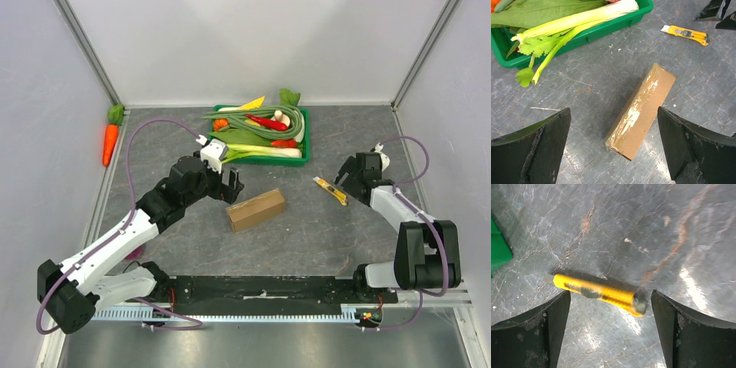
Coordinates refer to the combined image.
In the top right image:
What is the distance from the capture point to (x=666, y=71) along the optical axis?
0.294 m

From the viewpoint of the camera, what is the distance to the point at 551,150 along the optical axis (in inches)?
4.07

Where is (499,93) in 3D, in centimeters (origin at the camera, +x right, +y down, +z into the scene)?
(-25.7, 0.3, 32.7)

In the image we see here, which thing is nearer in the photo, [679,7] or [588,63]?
[588,63]

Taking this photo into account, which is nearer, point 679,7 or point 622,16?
point 622,16

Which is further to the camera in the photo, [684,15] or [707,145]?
[684,15]

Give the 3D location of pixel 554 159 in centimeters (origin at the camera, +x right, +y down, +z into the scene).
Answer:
(-4.5, 4.9, 10.9)

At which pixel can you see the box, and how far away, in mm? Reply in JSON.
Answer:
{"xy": [641, 110], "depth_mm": 267}

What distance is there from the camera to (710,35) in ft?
1.491

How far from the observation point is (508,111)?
0.322m

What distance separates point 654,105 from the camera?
27.4 cm

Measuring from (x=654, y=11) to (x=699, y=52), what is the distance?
0.181 meters

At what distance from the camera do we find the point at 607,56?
386 mm

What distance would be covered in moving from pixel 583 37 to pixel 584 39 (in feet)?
0.090

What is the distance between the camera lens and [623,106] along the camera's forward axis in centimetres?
36.2

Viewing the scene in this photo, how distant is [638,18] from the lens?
0.403m

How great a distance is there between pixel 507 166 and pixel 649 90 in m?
0.242

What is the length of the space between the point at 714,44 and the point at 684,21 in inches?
4.45
